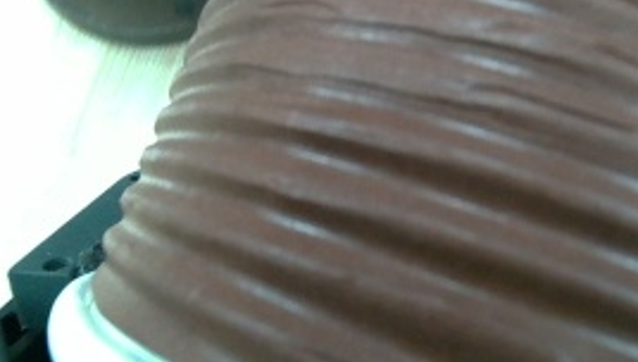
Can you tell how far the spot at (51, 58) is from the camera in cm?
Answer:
23.0
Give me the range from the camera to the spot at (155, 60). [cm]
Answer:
23.0
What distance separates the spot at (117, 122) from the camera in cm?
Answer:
22.2
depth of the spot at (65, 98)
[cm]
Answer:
22.5
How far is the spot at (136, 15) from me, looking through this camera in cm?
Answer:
22.4
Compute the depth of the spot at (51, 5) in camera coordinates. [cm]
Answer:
23.7
